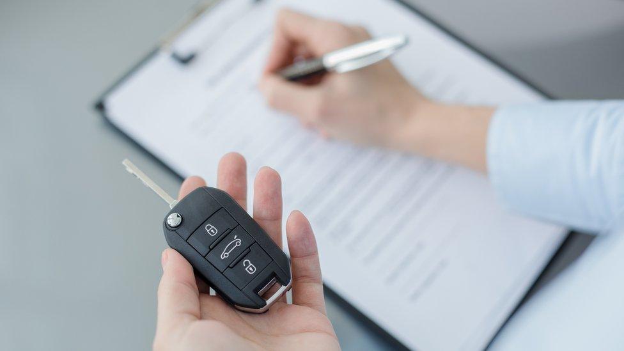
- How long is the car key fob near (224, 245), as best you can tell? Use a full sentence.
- Physically, the car key fob near (224, 245) is about 115 mm in length.
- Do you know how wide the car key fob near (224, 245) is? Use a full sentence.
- The width across the car key fob near (224, 245) works out to 44 mm.
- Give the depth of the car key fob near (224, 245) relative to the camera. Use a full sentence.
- From where the picture was taken, the car key fob near (224, 245) is about 434 mm away.
